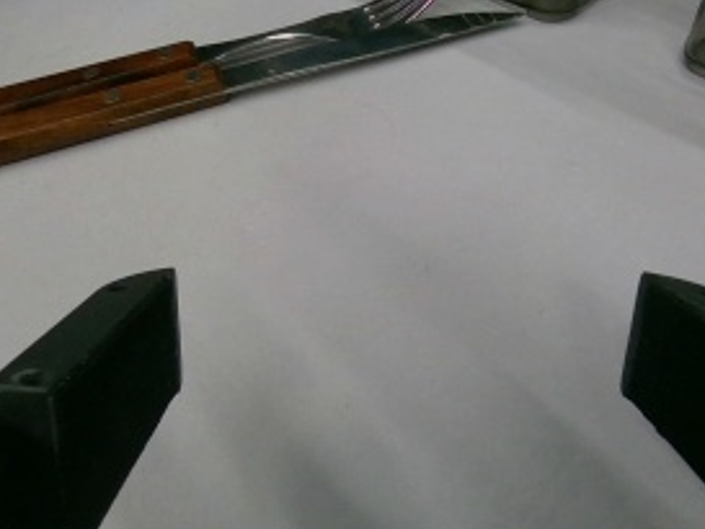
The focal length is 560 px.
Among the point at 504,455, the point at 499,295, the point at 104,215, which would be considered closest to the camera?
the point at 504,455

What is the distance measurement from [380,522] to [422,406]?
0.080 feet

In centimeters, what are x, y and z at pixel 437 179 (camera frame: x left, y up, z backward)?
(-2.4, 2.4, -15.8)

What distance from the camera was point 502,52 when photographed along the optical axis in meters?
0.190

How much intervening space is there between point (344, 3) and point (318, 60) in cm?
4.6

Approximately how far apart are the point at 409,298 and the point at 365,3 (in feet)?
0.432

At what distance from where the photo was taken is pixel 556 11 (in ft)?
0.646

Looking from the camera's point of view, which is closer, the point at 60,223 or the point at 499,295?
the point at 499,295

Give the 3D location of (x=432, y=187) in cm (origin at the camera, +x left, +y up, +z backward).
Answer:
(-2.2, 2.2, -15.6)

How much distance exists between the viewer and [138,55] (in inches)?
7.74

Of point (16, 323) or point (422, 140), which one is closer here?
point (16, 323)

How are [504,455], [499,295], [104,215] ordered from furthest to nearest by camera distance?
[104,215]
[499,295]
[504,455]

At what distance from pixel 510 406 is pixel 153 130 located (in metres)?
0.142

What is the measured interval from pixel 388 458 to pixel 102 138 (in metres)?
0.143

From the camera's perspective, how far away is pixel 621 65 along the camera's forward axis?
7.10 inches

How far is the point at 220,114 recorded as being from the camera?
18.7 centimetres

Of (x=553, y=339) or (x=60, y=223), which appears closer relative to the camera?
(x=553, y=339)

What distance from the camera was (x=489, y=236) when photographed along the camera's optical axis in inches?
5.66

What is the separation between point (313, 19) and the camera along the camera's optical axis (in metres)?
0.209

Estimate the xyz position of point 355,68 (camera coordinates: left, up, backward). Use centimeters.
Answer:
(-0.1, 6.8, -19.4)

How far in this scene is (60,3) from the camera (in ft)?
0.822

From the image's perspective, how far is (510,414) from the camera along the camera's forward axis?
0.115 metres
